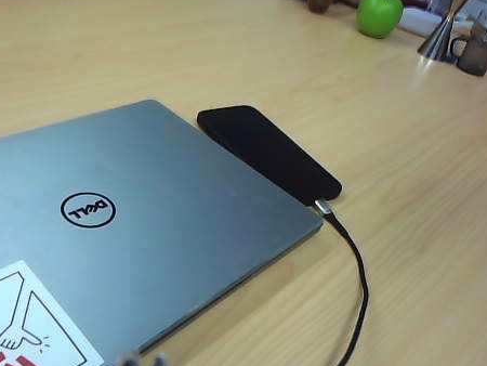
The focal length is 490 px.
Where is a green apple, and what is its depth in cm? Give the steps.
Position in the image: (380, 10)
Opposite edges: (358, 5), (397, 22)
Size in pixels = √((397 - 358)² + (22 - 5)²) = 43 px
Actual size ≈ 7.6 cm
Distance from the camera = focal length × actual size / size in pixels = 490 × 7.6 / 43 = 86.6 cm
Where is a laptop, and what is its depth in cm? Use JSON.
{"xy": [7, 262], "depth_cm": 31.3}
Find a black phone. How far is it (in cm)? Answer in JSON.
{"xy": [240, 129], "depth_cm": 52.9}
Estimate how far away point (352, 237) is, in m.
0.435
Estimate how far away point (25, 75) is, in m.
0.558
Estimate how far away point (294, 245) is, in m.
0.390
